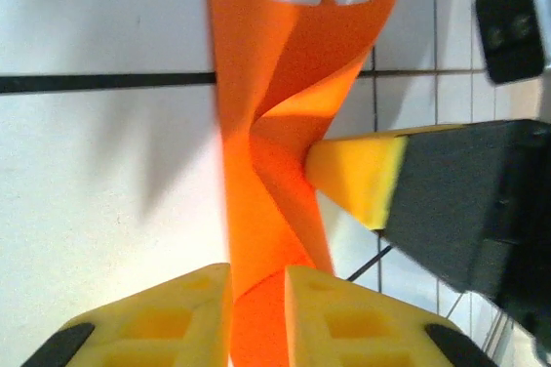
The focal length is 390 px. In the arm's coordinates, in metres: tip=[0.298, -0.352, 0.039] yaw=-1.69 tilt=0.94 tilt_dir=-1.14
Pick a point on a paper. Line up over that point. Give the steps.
Paper: at (268, 122)
Going straight down, the gripper lands at: (180, 257)
Gap right in the picture ≈ 0.036 m
Gap up in the picture ≈ 0.040 m
Picture right, in the arm's axes = (cos(yaw), sin(yaw)) = (cos(-1.69), sin(-1.69)) = (-0.119, -0.993)
Picture up, in the arm's axes = (-sin(yaw), cos(yaw)) = (0.993, -0.119)
Move = gap right × picture right + gap up × picture up = 0.036 × (-0.119, -0.993) + 0.040 × (0.993, -0.119) = (0.035, -0.041) m
New position = tip + move = (0.298, -0.352) + (0.035, -0.041) = (0.333, -0.393) m
Length of the move = √(0.035² + (-0.041)²) = 0.054 m
Already lined up (within 0.02 m)? 0.054 ≥ 0.02, so no
